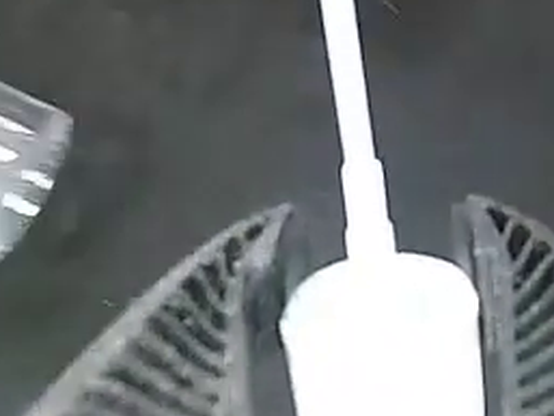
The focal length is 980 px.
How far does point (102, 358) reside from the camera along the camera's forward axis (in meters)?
0.10

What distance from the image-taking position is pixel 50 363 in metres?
0.27

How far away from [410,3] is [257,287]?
17.7 centimetres

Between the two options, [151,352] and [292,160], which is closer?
[151,352]

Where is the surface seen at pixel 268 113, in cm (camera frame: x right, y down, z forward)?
(-0.3, -2.6, 27.4)

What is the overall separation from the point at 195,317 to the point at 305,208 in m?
0.16

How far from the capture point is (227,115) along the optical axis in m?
0.27

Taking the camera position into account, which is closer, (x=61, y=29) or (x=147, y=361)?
(x=147, y=361)

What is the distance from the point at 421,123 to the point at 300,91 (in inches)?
1.39

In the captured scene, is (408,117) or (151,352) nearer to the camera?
(151,352)

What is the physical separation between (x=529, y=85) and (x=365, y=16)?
0.05m

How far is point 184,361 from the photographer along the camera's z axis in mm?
106

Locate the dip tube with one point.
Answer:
[333,3]

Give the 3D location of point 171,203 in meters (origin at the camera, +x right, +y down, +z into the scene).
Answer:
(-0.028, -0.001, 0.273)

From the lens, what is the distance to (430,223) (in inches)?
10.75

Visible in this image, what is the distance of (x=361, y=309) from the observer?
0.373 ft

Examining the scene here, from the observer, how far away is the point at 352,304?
11.4 centimetres

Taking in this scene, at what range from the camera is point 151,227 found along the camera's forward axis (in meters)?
0.27
